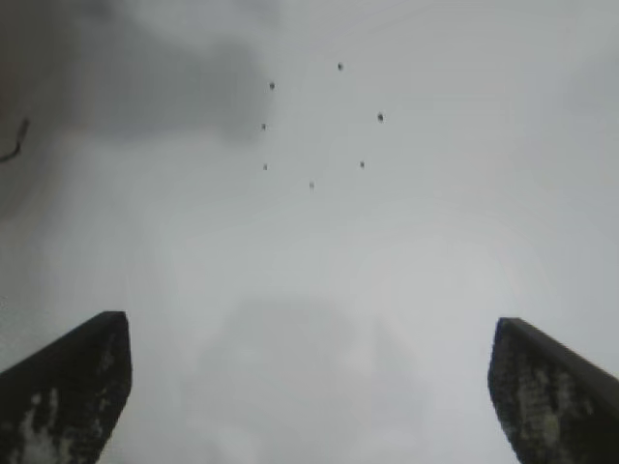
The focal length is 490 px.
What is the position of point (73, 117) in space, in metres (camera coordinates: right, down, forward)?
(-0.159, -0.069, 0.332)

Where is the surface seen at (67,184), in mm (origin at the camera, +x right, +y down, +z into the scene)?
(-166, -25, 338)

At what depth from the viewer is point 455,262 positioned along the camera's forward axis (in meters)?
0.339

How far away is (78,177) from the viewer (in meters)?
0.337

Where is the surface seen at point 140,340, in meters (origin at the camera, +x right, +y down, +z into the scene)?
(-0.120, 0.084, 0.350)

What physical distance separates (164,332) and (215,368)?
4.4cm

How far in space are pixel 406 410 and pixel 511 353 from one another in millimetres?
262

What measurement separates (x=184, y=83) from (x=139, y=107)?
0.034 m

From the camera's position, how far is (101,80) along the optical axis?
32.9cm

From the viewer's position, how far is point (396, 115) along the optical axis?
12.88 inches

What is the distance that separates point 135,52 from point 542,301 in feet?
1.041

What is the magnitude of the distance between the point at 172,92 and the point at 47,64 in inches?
3.27

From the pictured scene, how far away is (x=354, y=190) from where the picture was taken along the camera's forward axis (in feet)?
1.096

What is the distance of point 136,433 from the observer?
0.358m

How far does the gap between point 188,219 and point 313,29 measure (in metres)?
0.151

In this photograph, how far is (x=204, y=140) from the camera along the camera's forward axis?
1.089 ft

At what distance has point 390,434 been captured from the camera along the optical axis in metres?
0.354

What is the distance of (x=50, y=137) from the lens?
0.334 meters
